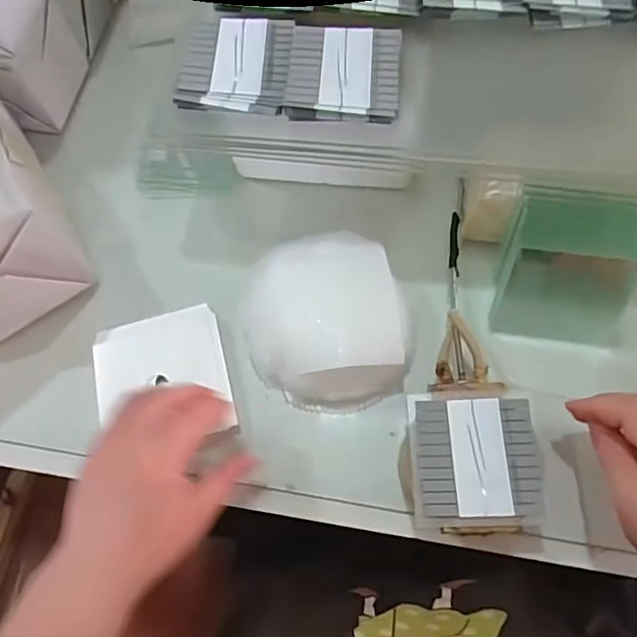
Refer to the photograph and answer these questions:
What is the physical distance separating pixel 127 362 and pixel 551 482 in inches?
13.36

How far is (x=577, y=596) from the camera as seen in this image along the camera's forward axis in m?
0.478

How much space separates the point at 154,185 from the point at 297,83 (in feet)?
0.667

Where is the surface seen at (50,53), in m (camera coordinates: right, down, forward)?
(-0.263, -0.259, 0.532)

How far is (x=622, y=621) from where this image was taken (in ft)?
1.525

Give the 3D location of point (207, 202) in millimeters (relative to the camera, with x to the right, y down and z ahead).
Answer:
(-108, -113, 530)

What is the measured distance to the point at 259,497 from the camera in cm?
40.2

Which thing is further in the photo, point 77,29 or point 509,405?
point 77,29

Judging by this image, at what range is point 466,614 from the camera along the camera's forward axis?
0.362m

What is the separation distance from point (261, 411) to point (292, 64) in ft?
0.868

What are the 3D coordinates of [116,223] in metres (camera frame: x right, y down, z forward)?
(-0.192, -0.091, 0.517)

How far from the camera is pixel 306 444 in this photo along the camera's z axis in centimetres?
42.5

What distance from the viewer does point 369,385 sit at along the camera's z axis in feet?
1.375

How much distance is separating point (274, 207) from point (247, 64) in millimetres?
145

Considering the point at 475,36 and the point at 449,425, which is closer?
the point at 449,425

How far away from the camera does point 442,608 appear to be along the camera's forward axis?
374 millimetres

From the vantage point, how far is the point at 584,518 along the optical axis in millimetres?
391

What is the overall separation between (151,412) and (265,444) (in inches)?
4.28

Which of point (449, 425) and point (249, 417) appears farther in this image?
point (249, 417)

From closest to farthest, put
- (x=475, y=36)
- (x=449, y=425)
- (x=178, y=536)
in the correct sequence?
(x=178, y=536)
(x=449, y=425)
(x=475, y=36)

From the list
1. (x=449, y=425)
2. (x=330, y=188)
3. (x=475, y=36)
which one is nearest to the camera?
(x=449, y=425)

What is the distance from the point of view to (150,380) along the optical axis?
0.432 m
